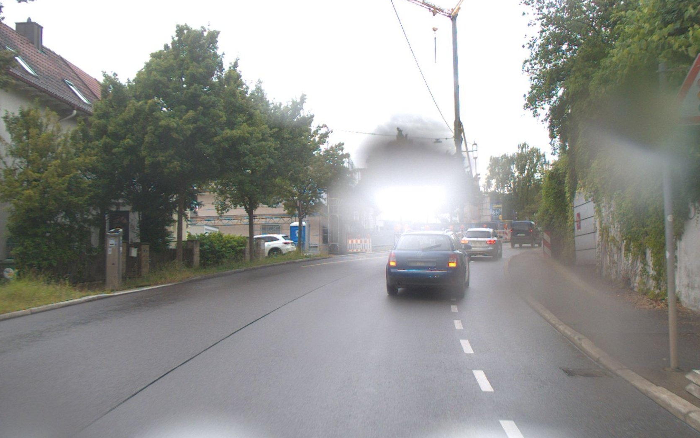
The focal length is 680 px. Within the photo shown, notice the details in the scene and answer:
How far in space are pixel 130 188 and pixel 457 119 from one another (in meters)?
47.4

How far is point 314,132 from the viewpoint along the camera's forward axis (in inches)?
1370

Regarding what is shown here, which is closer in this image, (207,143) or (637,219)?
(637,219)

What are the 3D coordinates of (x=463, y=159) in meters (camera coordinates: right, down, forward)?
(10.44, -5.20, 62.43)

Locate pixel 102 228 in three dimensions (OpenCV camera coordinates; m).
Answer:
(-8.37, 0.29, 22.67)

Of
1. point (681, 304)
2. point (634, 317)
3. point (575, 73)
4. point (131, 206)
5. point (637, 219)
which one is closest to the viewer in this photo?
point (634, 317)

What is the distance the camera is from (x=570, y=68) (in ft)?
61.4

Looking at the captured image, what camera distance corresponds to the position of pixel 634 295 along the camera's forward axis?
1403 centimetres

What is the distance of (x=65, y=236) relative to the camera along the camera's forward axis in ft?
68.7

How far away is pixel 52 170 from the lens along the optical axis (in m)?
18.4

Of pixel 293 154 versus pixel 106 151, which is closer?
pixel 106 151

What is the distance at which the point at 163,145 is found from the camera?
924 inches

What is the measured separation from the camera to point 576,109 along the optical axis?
745 inches

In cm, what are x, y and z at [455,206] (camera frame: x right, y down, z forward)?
(964, -106, 6234)

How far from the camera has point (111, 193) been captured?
21.3 metres

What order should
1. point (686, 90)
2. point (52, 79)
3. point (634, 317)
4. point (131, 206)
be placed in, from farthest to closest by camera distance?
point (52, 79) > point (131, 206) > point (634, 317) > point (686, 90)

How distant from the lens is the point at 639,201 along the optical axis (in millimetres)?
13794

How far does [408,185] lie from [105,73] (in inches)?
1249

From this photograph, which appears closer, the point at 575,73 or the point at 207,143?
the point at 575,73

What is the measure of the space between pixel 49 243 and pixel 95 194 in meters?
2.04

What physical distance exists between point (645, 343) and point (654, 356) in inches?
32.7

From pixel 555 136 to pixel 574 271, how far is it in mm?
4464

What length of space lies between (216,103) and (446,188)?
3842cm
